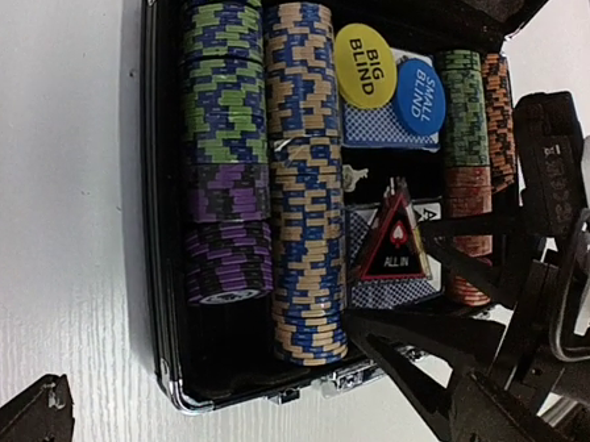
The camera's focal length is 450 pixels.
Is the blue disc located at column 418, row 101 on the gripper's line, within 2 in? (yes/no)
No

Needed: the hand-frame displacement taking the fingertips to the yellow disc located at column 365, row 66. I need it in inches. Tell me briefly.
About 2 in right, 2 in up and 7 in forward.

